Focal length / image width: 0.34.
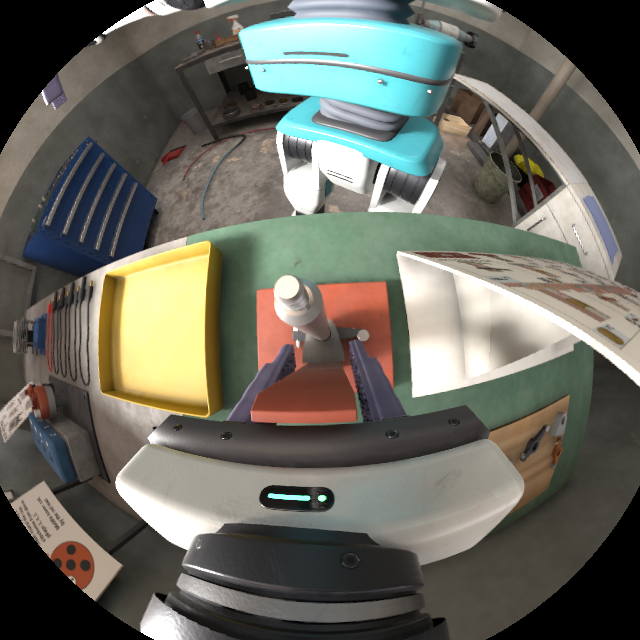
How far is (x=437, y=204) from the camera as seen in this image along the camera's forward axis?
1.178 m

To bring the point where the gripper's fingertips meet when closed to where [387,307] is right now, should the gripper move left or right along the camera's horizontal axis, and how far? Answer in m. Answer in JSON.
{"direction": "right", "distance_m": 0.077}

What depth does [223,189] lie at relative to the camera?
1.294m

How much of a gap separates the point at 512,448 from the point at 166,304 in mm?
615

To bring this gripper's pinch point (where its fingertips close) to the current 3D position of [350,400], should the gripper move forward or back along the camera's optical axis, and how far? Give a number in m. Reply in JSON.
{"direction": "back", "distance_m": 0.140}

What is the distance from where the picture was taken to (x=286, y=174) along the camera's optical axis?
1.639 feet

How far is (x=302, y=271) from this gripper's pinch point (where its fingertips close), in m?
0.123

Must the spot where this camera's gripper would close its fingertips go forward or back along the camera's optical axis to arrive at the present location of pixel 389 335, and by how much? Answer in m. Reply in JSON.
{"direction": "forward", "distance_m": 0.038}

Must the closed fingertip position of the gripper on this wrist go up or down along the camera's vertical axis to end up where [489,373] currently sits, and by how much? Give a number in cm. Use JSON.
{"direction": "down", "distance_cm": 4.5}

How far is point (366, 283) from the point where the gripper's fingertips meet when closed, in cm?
10.4

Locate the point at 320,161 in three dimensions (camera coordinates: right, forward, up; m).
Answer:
(0.001, 0.369, 0.330)

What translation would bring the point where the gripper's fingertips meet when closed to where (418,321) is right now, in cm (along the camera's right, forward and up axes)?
(12.4, 5.3, 3.1)

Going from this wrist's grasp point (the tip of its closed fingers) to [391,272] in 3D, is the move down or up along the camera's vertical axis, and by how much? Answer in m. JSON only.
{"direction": "up", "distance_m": 0.095}

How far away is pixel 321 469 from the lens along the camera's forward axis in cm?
5.2

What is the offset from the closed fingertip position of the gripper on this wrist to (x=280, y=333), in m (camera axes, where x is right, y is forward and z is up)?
(-0.049, 0.046, 0.017)

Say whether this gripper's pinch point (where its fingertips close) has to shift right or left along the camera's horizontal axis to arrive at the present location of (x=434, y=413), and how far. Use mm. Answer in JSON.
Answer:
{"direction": "right", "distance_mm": 41}

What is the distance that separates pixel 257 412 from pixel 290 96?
7.787 ft

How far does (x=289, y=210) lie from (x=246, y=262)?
1.118 metres

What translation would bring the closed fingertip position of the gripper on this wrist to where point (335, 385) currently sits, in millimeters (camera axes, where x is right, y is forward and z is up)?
(4, -122, 7)

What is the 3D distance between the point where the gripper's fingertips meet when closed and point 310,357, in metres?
0.016
